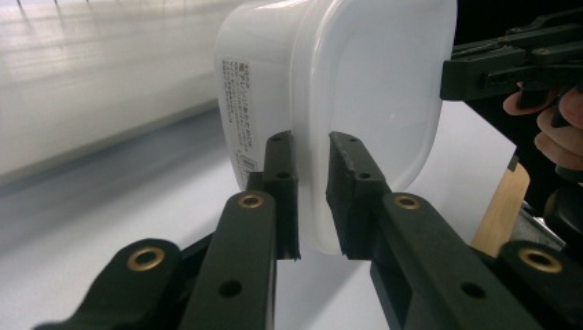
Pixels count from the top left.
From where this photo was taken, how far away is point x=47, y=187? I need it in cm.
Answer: 18.7
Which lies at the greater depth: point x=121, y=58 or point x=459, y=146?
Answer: point x=459, y=146
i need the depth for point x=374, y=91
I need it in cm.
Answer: 16.1
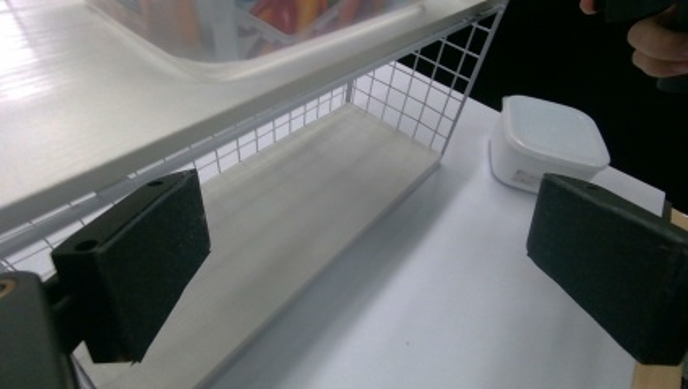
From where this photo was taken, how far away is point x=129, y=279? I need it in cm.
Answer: 6.4
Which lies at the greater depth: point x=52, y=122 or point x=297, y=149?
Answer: point x=297, y=149
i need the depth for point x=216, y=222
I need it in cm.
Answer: 32.4
